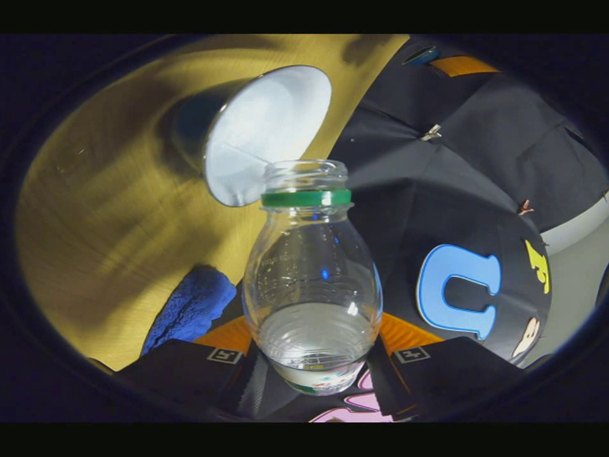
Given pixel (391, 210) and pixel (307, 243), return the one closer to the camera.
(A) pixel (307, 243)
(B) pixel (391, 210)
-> A
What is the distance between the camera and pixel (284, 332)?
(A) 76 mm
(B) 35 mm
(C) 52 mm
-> A
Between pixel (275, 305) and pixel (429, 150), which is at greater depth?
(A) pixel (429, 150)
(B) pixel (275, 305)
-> A
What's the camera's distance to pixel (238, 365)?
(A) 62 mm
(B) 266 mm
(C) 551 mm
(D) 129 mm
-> A
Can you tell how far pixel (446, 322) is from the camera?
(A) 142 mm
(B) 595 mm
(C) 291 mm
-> C
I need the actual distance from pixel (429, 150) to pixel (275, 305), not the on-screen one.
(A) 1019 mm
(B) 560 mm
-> B
